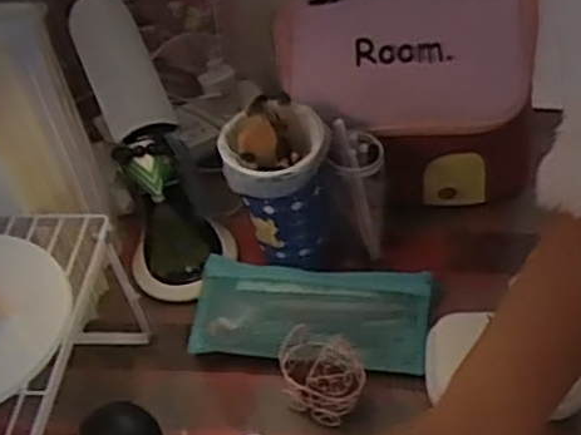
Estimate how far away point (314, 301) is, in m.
0.674
